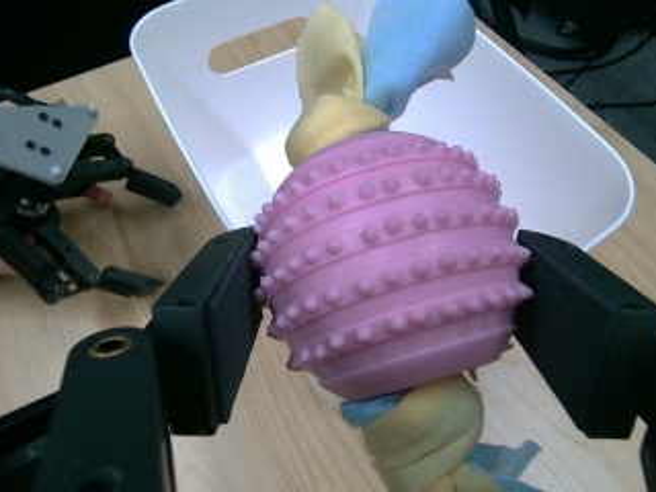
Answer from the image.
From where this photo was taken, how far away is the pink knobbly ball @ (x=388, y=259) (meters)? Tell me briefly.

Roughly 0.070 metres from the viewpoint.

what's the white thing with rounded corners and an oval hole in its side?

a plastic bin

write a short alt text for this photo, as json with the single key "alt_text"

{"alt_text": "a robot gripper holding a pink bumpy ball with yellow and blue knotted fabric, above a wooden table with a white plastic bin"}

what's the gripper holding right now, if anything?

a pink bumpy ball toy with knotted fabric

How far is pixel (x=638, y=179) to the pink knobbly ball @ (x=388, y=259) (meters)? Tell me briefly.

About 0.421 metres apart.

